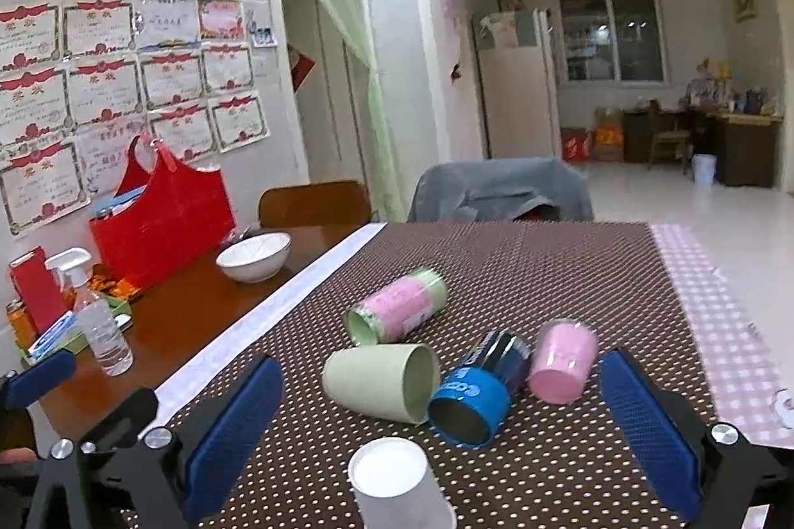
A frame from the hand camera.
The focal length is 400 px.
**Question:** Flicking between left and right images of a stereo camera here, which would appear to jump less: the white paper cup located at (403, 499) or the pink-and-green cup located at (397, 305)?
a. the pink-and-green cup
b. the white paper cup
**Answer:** a

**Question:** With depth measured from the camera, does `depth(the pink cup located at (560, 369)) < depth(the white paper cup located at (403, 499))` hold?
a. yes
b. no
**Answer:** b

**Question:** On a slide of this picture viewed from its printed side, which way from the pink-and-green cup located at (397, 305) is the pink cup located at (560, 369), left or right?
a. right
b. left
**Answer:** a

